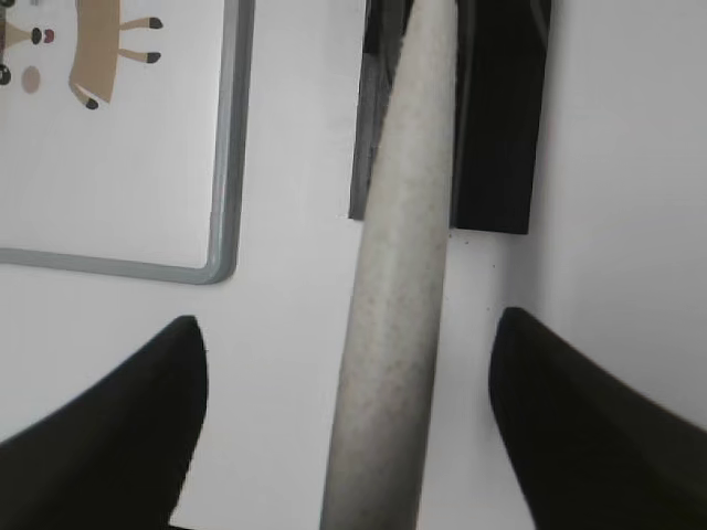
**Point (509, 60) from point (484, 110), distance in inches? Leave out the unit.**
0.9

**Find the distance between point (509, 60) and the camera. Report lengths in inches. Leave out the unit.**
8.9

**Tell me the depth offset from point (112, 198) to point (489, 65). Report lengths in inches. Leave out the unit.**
-1.4

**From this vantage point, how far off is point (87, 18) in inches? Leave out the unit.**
10.3

